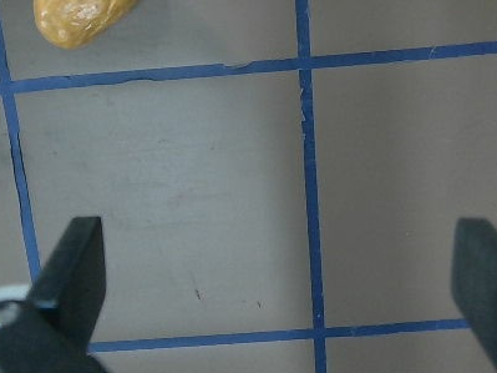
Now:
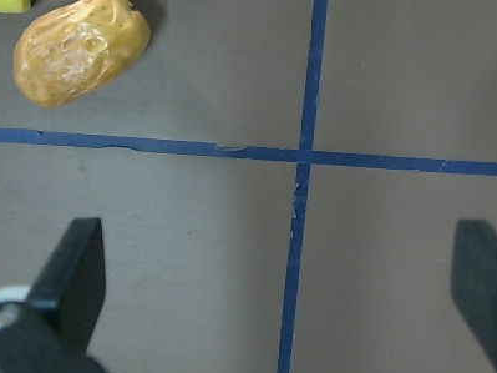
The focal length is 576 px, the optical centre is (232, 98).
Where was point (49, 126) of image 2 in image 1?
[74, 70]
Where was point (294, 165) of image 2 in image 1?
[296, 72]
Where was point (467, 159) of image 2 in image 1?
[454, 42]
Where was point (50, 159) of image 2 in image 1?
[79, 99]
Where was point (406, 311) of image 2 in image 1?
[419, 191]
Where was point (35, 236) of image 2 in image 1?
[77, 170]
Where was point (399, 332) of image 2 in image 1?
[415, 211]
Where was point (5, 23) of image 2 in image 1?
out of view
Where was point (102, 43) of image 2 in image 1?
out of view
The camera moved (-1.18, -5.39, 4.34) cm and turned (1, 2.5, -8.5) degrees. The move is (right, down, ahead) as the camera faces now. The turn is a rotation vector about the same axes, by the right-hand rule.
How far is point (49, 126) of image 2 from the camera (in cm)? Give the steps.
Same point in image 1: (74, 70)
Lens distortion: small
Without the rotation = (74, 70) rotated by (-1, -2.5, 8.5) degrees = (52, 55)
Shift in y = 55 - 126 = -71 px
Pixels from centre = 55 - 98 = -43 px
Depth = (focal length * move down - pixels from centre * move ahead) / shift = (576 * (-5.39) - (-43) * 4.34) / (-71) = (-3104.64 - (-186.62)) / (-71) = -2918.02 / (-71) = 41.1 cm
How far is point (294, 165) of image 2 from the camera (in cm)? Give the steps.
Same point in image 1: (296, 72)
Lens distortion: small
Without the rotation = (296, 72) rotated by (-1, -2.5, 8.5) degrees = (273, 90)
Shift in y = 90 - 165 = -75 px
Pixels from centre = 90 - 98 = -8 px
Depth = (focal length * move down - pixels from centre * move ahead) / shift = (576 * (-5.39) - (-8) * 4.34) / (-75) = (-3104.64 - (-34.72)) / (-75) = -3069.92 / (-75) = 40.9 cm
